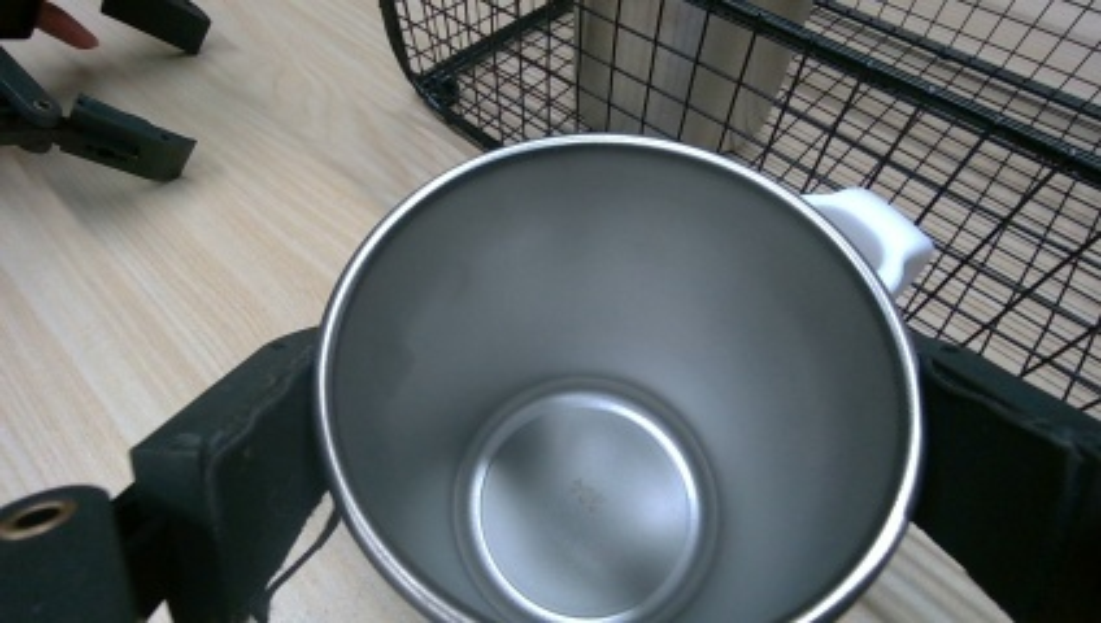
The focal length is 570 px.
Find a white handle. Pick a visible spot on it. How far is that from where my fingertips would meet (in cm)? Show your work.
Where the fingertips would meet: pixel (594, 344), depth ≈ 11.2 cm
White handle: pixel (891, 245), depth ≈ 10.6 cm
Ahead = object depth − fingertip depth = 10.6 − 11.2 = -0.6 cm
Right of the fingertips ≈ 5.6 cm
Down from the fingertips ≈ -1.9 cm
Distance = √(ahead² + right² + down²) = √((-0.6)² + 5.6² + (-1.9)²) = 5.9 cm
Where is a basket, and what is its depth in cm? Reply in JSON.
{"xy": [980, 71], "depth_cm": 27.3}
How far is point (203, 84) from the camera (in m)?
0.28
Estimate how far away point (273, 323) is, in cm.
20.1
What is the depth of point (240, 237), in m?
0.22
